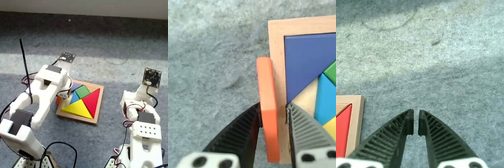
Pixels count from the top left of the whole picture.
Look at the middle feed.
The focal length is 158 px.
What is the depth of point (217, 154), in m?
0.07
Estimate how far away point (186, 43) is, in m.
0.11
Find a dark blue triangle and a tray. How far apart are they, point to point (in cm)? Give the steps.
Dark blue triangle: pixel (309, 56), depth: about 10.6 cm
Tray: pixel (276, 42), depth: about 10.4 cm
Difference across the image: about 2.4 cm
Depth difference = 10.6 - 10.4 = 0.2 cm
Straight-line distance = sqrt(difference across the image^2 + depth difference^2) = sqrt(2.4^2 + 0.2^2) = 2.4 cm
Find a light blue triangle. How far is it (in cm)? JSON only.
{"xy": [330, 99], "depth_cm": 11.4}
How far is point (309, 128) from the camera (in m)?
0.10
